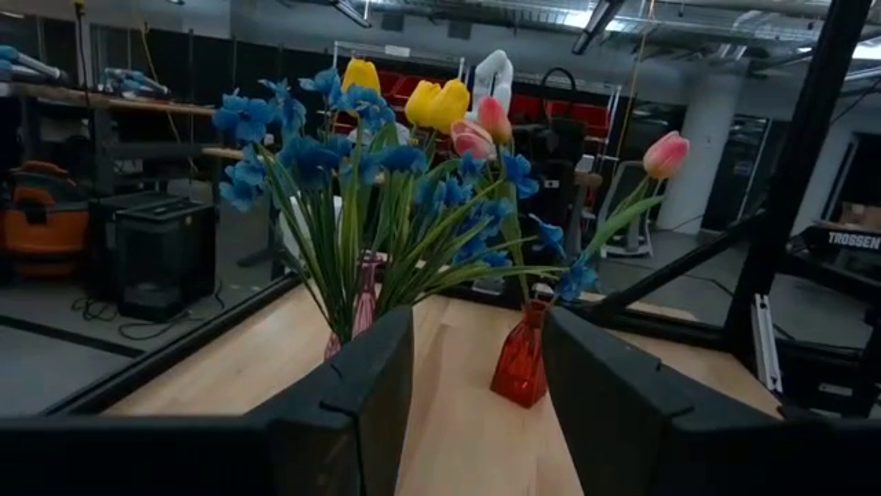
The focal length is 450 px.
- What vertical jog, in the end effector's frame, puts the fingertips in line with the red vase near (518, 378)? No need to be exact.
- down: 10 inches
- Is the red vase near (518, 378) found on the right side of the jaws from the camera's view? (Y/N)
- Y
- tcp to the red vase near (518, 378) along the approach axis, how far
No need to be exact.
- 13 inches
